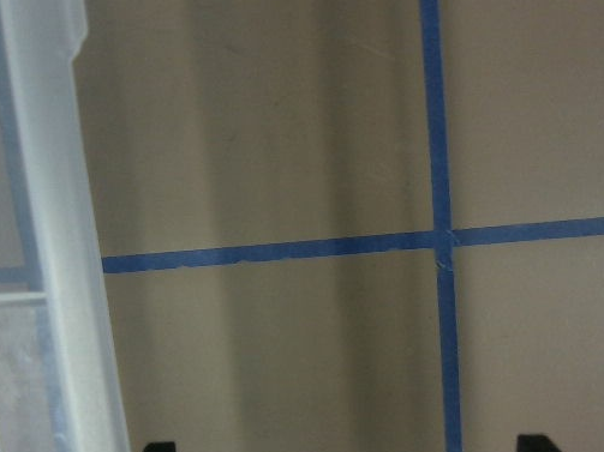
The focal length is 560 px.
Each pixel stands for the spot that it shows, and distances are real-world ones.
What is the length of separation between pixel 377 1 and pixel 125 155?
0.529ft

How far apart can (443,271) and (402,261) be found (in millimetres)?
24

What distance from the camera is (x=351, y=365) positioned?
0.327 m

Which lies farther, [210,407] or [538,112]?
[210,407]

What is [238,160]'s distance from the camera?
315 mm

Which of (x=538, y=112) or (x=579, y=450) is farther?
(x=579, y=450)

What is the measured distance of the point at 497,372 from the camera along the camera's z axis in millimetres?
325

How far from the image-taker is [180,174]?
0.316 metres

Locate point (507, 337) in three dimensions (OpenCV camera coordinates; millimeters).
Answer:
(119, 65, 323)

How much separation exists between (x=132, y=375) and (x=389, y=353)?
0.153m

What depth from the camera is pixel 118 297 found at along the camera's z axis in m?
0.325

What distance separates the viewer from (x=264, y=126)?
31.2cm

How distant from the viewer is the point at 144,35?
308 mm

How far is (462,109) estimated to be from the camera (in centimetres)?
30.9

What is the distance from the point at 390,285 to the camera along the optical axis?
0.321 meters

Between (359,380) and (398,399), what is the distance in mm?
26

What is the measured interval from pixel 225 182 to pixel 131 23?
99 mm

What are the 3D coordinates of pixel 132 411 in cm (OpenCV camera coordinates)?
(-10.2, 11.2, 33.3)

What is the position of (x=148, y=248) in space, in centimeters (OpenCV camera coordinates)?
(-8.9, 1.3, 32.2)

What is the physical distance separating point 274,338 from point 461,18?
8.10 inches
